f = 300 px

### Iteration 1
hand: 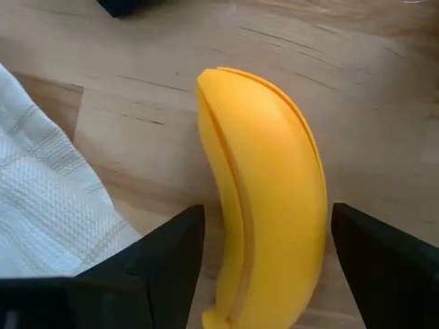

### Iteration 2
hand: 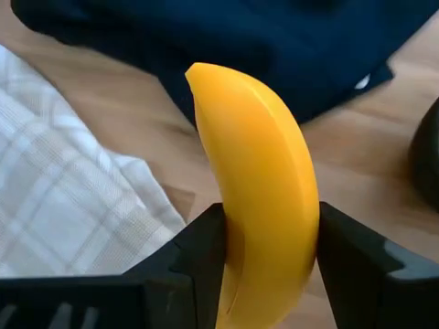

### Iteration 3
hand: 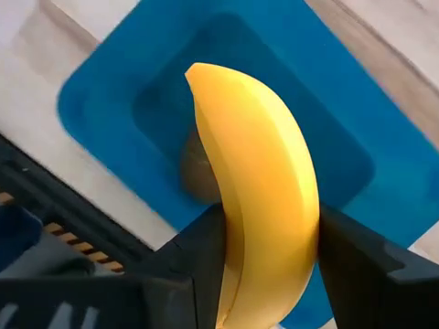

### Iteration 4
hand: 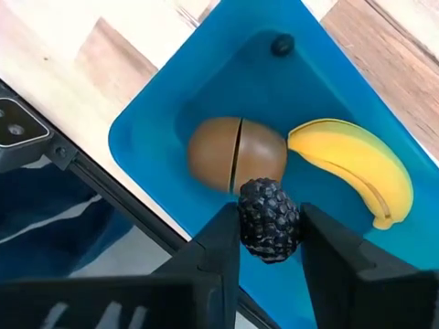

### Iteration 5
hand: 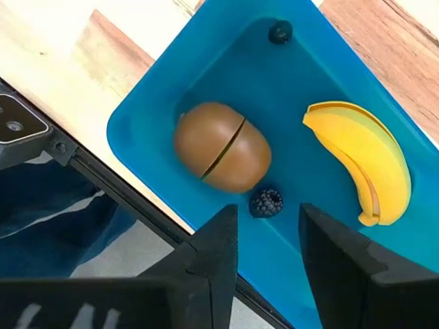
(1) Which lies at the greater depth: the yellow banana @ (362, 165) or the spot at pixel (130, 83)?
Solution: the spot at pixel (130, 83)
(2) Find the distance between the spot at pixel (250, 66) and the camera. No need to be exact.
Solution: roughly 8 in
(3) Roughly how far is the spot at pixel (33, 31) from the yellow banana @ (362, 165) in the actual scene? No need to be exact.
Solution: roughly 10 in
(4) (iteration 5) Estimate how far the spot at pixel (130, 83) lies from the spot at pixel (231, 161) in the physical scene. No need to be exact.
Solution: roughly 4 in
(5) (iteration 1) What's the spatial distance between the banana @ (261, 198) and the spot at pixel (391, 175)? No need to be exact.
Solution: roughly 2 in
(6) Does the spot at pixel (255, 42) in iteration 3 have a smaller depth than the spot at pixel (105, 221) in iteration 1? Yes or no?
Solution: no
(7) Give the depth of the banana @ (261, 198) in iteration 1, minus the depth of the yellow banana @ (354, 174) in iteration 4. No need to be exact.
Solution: -3 in
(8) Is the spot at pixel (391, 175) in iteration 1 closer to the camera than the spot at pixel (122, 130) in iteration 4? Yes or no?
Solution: yes
